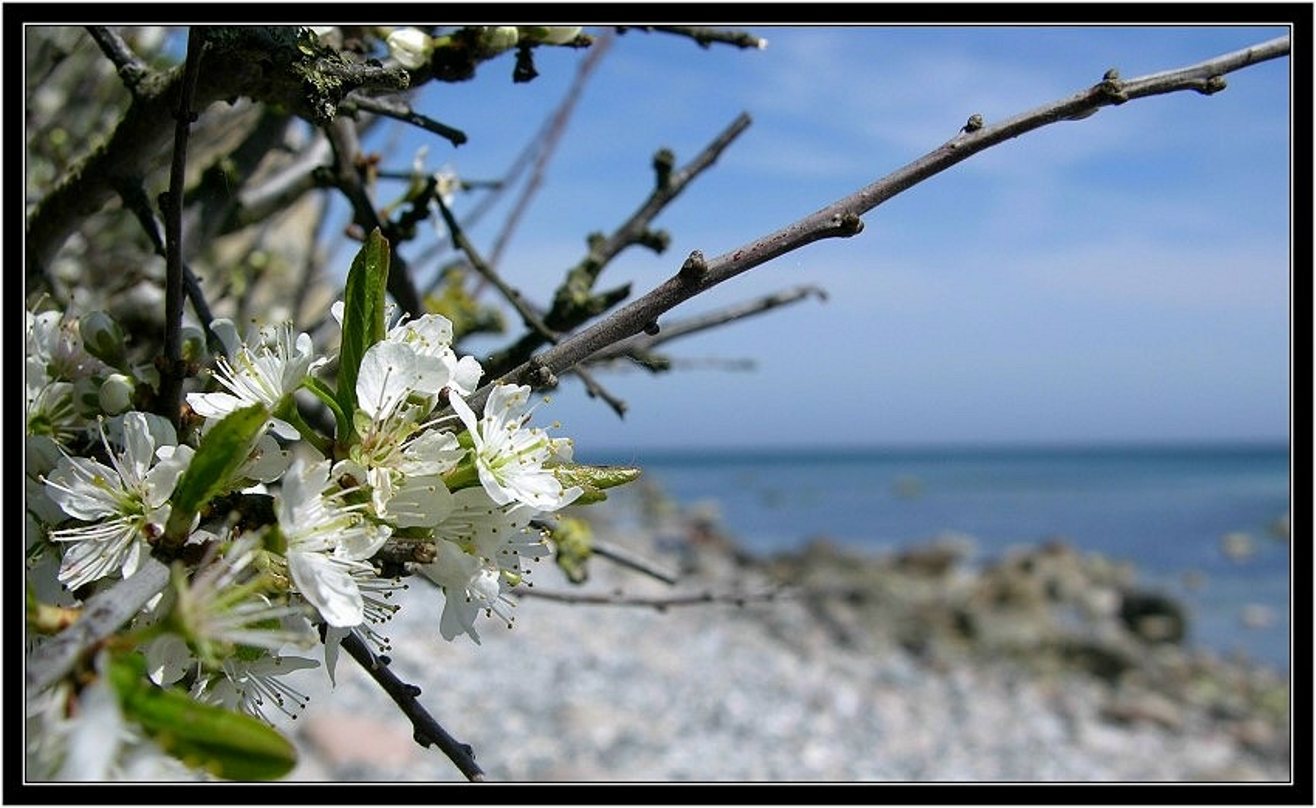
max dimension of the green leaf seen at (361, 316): 4 centimetres
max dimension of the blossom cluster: 9 centimetres
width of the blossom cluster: 7 centimetres
